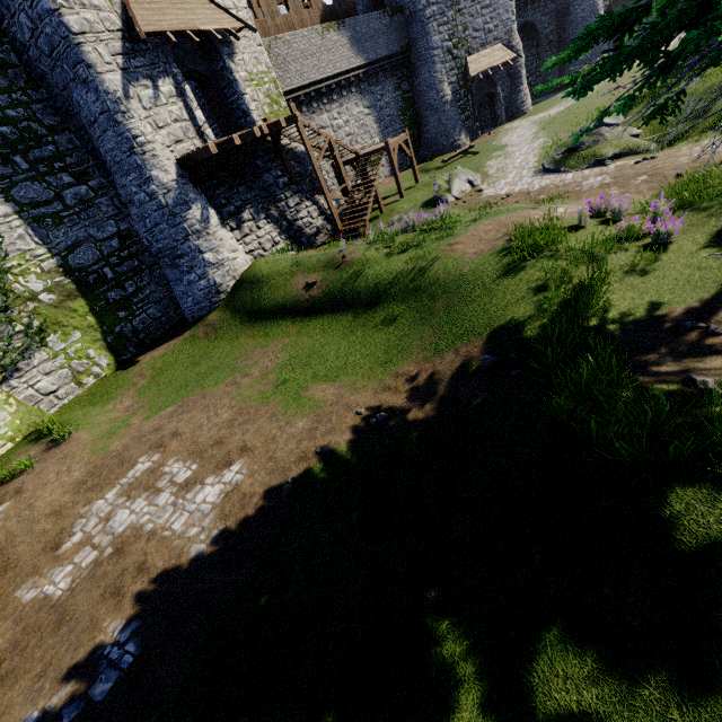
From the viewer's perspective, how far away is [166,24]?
13367 millimetres

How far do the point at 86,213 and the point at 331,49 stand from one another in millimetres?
19252

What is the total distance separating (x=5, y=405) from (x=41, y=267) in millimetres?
5043

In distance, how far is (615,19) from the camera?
5.08m

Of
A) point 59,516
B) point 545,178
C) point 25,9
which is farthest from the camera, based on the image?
point 545,178

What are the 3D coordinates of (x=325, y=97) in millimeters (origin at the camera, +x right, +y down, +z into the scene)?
(-2390, -17718, 24281)

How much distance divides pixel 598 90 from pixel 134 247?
1377 inches

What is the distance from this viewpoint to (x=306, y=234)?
782 inches

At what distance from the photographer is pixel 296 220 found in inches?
765

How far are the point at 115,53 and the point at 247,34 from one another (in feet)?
24.7

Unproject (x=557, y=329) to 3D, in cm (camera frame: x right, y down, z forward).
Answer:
(331, -52, 607)

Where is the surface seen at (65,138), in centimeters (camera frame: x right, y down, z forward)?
(-1128, -852, 1380)

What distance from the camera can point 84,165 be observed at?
14281mm

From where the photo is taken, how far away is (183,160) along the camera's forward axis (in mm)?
14086

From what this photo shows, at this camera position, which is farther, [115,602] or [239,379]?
[239,379]

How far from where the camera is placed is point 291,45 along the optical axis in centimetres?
2155

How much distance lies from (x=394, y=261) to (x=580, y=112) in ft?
78.3

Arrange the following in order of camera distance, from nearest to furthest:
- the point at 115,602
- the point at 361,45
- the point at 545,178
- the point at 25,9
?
the point at 115,602 < the point at 25,9 < the point at 545,178 < the point at 361,45

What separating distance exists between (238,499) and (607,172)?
1736cm

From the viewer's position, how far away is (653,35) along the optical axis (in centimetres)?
443

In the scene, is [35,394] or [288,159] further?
[288,159]

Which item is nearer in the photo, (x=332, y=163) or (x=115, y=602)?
(x=115, y=602)

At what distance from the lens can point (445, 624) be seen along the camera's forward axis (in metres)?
4.40
